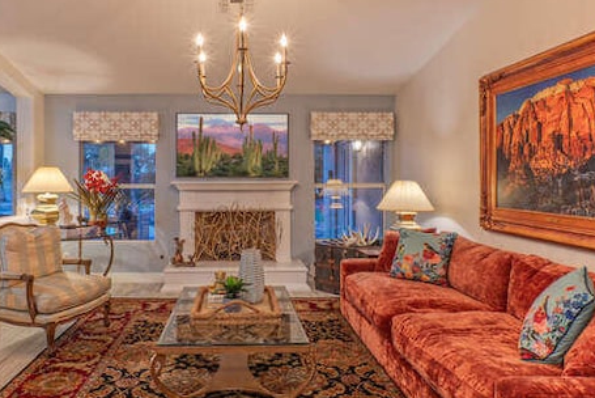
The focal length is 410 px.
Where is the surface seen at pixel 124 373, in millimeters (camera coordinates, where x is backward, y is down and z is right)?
(-2819, 1240, -1232)

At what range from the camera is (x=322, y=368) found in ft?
9.93

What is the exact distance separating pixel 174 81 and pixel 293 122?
169cm

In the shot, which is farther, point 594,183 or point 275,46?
point 275,46

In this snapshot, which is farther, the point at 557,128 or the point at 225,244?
the point at 225,244

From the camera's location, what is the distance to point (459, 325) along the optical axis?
2.67m

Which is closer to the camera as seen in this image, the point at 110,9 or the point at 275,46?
the point at 110,9

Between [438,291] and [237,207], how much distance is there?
2938 mm

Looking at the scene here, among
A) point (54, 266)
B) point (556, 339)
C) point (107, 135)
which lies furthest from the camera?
point (107, 135)

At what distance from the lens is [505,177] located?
11.7 ft

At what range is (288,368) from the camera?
3.01 meters

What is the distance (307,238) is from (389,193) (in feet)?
5.25

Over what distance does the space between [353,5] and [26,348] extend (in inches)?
163

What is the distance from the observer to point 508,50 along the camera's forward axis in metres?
3.53

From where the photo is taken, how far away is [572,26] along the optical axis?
9.55 ft

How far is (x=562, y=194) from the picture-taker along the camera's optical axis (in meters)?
3.01

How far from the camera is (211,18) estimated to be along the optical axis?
12.8 feet

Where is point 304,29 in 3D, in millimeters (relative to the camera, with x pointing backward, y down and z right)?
(-4227, -1761, 54)

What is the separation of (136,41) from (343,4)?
2.19 metres

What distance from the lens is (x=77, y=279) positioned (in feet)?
11.3

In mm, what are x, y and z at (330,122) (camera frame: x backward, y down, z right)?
(-5593, -1042, 421)

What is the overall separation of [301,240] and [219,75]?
248cm

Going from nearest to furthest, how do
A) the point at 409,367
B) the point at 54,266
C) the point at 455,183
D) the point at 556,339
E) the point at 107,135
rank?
the point at 556,339, the point at 409,367, the point at 54,266, the point at 455,183, the point at 107,135
